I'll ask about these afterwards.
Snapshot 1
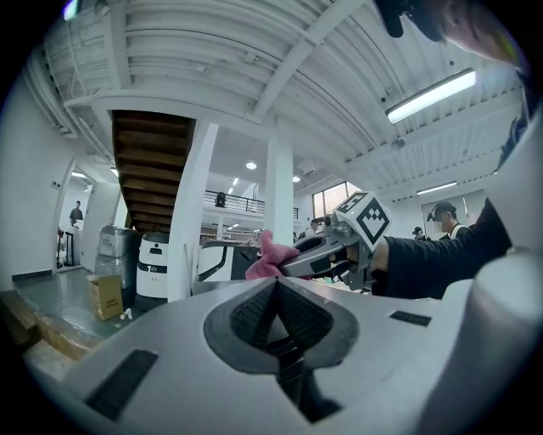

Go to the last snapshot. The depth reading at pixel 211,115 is 116.9 cm.
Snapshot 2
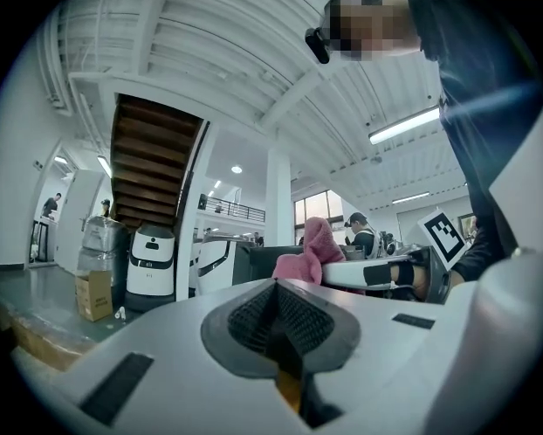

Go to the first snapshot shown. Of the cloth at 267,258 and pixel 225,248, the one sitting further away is pixel 225,248.
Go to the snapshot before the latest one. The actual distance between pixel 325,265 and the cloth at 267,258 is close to 8.8 cm.
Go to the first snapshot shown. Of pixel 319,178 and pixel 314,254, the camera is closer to pixel 314,254.
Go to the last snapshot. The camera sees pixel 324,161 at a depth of 245.9 cm.
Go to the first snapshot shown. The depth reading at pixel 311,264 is 17.9 cm.
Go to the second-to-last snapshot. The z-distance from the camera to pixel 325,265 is 17.9 cm.
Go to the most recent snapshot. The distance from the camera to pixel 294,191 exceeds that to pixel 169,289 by 674.5 cm.
